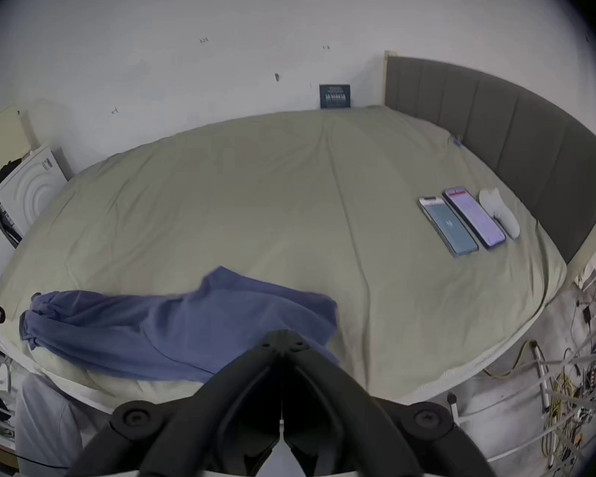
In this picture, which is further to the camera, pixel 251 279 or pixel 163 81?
pixel 163 81

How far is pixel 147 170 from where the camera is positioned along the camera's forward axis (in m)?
0.567

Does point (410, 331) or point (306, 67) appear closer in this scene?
point (410, 331)

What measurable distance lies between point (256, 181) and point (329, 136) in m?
0.312

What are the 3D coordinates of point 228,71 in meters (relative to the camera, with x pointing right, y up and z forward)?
(-0.336, 0.862, 0.822)

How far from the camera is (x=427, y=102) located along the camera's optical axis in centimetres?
62.3

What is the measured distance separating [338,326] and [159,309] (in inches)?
9.23

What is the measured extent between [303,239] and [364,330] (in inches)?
6.31

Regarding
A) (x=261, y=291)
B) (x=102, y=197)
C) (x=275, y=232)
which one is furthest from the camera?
(x=102, y=197)

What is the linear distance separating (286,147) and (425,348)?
1.813ft

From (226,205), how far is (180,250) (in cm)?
12.6

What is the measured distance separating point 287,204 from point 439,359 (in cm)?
34.0

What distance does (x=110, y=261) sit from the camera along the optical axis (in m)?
0.302

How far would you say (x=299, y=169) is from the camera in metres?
0.464

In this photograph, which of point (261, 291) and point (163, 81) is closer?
point (261, 291)

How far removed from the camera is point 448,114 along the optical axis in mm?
538

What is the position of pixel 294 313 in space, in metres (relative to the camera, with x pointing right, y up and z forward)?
(-0.003, -0.083, 0.222)

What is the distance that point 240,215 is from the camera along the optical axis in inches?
14.52

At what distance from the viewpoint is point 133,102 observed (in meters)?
0.778

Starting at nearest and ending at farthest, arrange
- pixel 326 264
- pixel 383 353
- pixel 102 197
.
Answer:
pixel 383 353 → pixel 326 264 → pixel 102 197

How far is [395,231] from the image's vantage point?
329mm

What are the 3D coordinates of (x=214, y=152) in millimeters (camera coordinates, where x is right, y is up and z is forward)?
(-255, 269, 587)

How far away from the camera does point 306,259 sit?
297 mm
